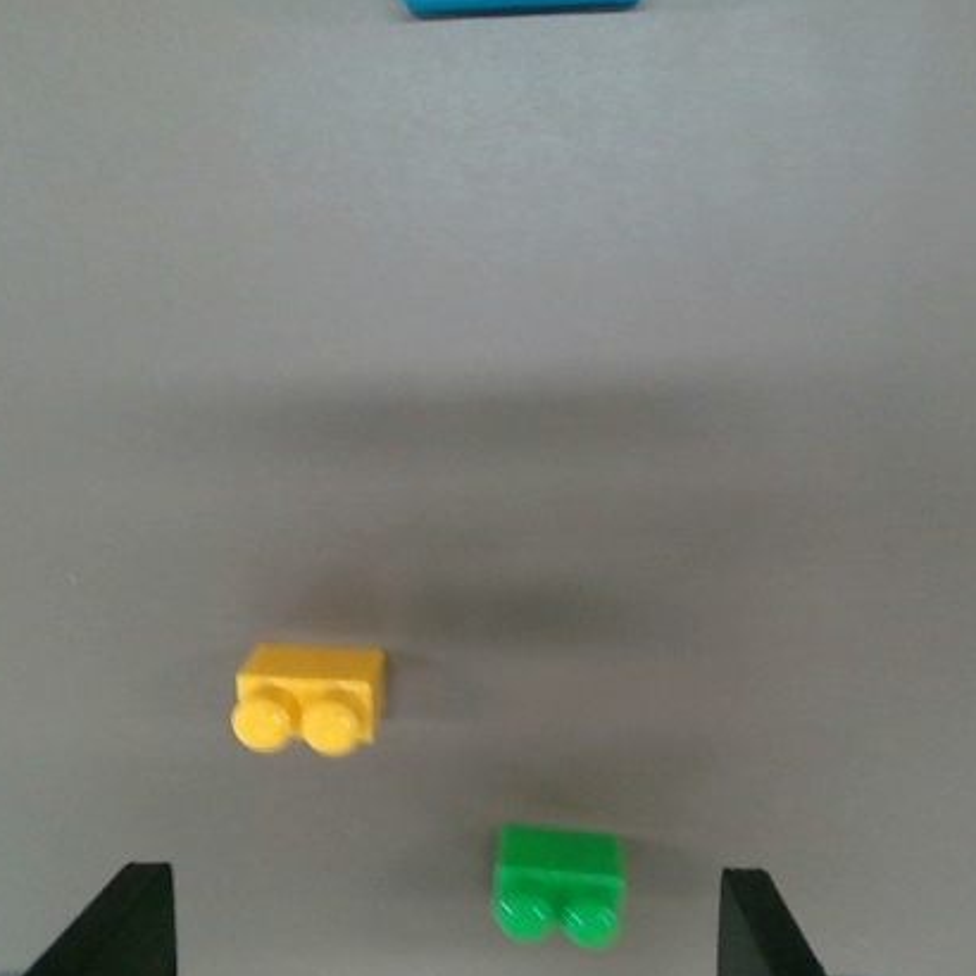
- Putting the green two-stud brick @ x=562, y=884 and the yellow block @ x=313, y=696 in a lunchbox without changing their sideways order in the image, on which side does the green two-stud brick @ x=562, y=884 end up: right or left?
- right
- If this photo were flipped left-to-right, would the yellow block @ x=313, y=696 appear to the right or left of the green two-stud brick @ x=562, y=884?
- right
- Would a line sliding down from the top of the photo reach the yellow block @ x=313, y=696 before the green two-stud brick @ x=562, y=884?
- yes
